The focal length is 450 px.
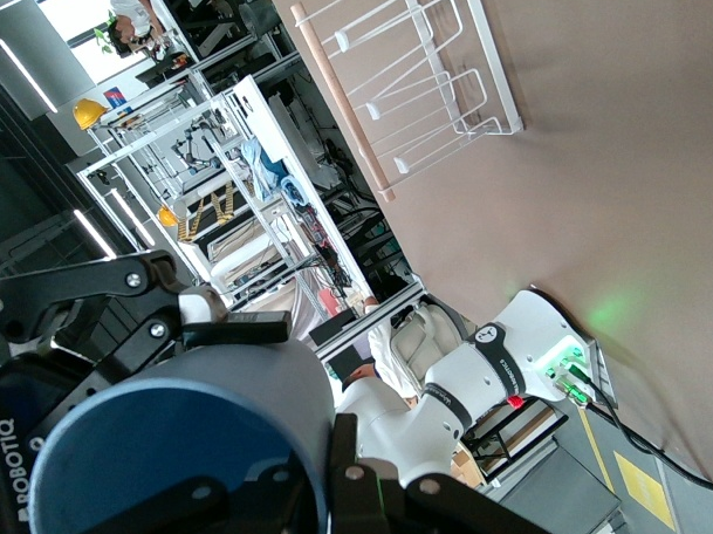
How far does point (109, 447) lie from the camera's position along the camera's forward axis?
14.8 cm

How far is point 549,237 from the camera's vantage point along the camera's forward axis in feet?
2.172

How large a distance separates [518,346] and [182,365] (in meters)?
0.719

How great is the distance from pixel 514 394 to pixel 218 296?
701 mm

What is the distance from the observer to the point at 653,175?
0.437 metres

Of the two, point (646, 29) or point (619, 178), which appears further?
point (619, 178)

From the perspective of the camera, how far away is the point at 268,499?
0.348 feet

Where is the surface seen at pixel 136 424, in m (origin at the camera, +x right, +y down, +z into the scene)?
(-0.078, 0.056, 0.160)

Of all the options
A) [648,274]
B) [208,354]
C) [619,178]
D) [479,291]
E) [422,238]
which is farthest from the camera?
[422,238]

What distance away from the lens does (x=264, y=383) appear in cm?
12.8

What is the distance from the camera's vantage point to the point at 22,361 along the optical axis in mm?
181

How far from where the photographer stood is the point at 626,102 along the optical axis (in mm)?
417

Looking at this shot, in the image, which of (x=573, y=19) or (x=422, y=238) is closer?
(x=573, y=19)

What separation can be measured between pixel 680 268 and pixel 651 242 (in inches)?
1.52

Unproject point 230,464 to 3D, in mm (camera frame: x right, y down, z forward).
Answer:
(-52, 82, 186)

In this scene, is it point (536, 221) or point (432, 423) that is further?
point (432, 423)

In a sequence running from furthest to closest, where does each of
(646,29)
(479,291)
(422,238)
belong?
(422,238)
(479,291)
(646,29)

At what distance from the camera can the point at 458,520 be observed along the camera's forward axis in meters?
0.096

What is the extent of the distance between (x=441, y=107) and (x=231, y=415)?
61.7 centimetres

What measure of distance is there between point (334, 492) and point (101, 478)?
8.7 cm

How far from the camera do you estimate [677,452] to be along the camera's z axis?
680 mm

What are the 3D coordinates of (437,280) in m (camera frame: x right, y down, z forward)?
(0.231, 0.039, 1.299)

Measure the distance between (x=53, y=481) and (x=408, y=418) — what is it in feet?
2.165
